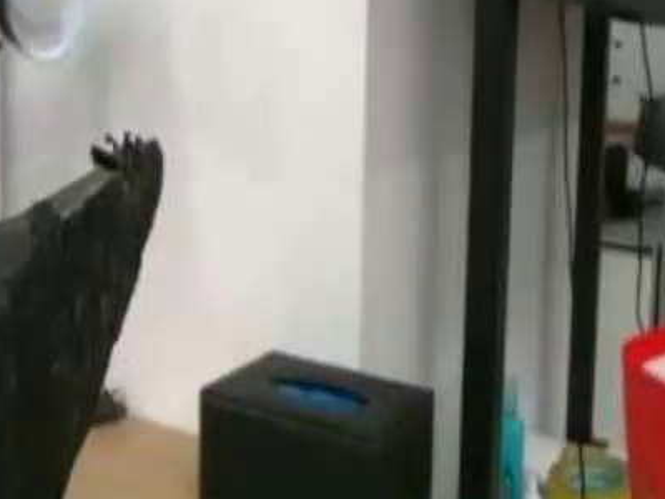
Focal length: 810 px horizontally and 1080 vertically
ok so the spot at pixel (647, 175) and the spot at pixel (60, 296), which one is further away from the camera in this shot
the spot at pixel (647, 175)
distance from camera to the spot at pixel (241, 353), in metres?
0.95 meters
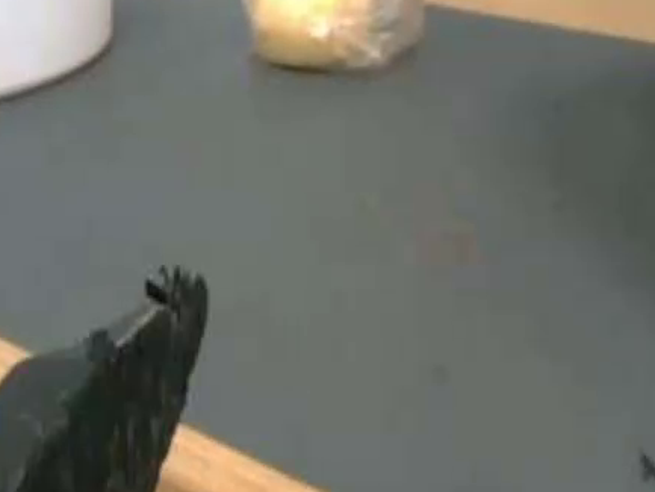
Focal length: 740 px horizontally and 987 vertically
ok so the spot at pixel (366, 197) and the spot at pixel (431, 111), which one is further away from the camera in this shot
the spot at pixel (431, 111)
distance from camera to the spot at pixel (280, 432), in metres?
0.24 meters
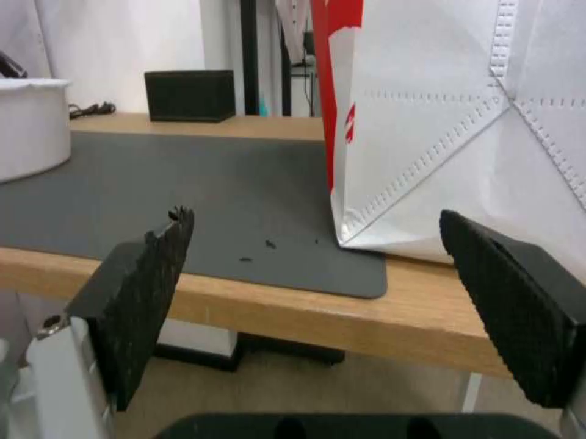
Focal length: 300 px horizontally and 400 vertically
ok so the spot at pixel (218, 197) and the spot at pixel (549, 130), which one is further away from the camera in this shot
the spot at pixel (218, 197)
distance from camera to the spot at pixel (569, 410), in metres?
0.07 meters
